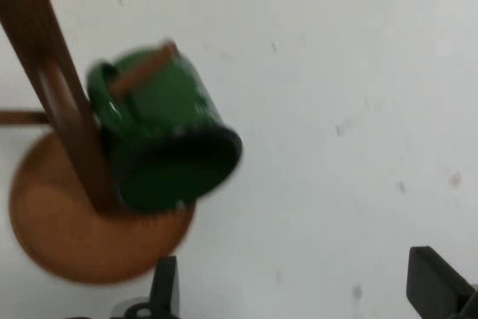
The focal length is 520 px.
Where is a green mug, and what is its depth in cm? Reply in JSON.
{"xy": [152, 144], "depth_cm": 30.9}
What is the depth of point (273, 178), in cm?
45.3
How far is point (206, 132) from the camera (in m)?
0.319
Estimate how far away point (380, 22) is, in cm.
51.4
